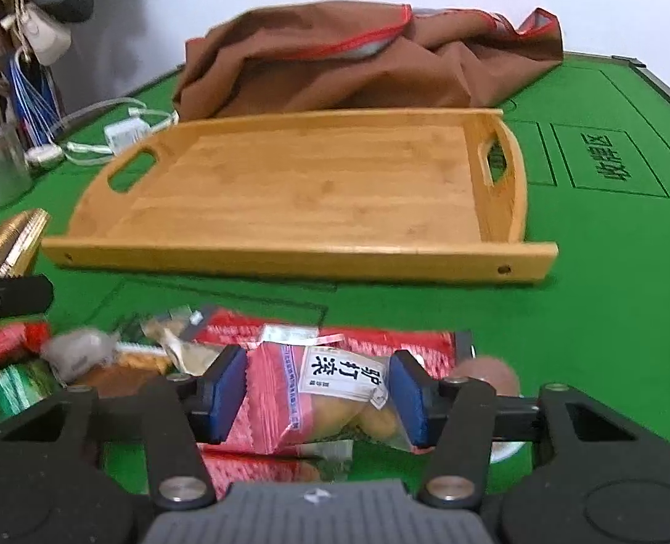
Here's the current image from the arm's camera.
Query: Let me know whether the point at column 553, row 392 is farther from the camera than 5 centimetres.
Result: Yes.
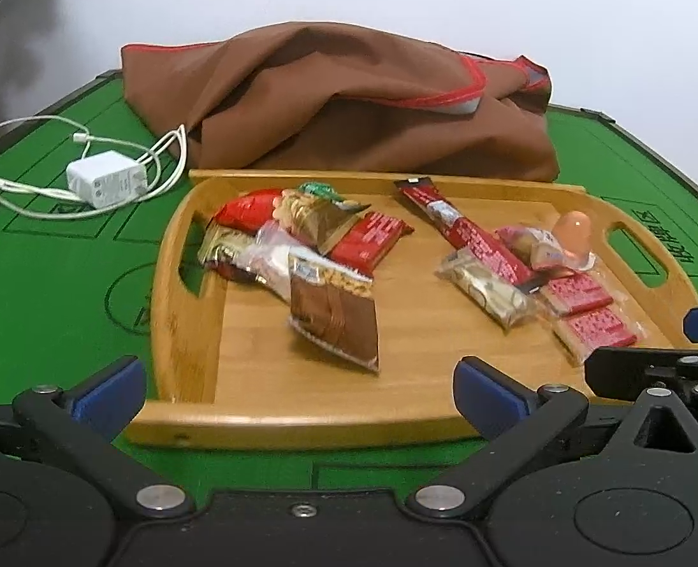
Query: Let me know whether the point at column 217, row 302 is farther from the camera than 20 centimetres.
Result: Yes.
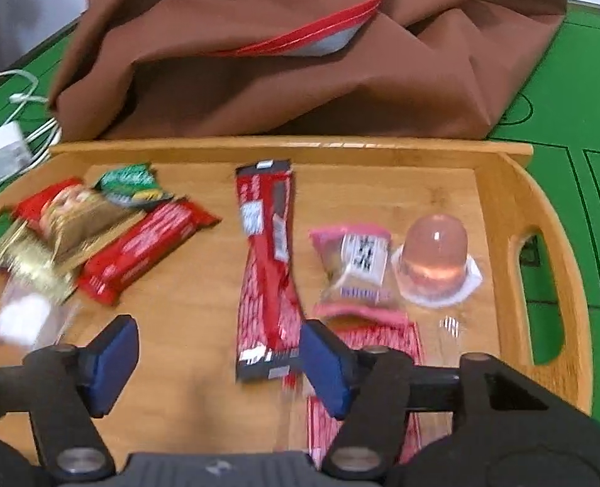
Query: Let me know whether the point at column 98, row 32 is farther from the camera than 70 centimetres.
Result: No.
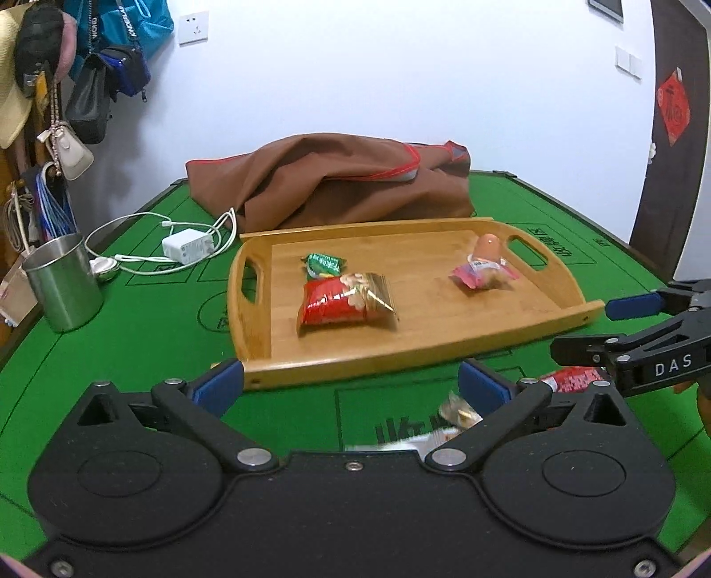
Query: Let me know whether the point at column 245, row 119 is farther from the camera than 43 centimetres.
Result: Yes.
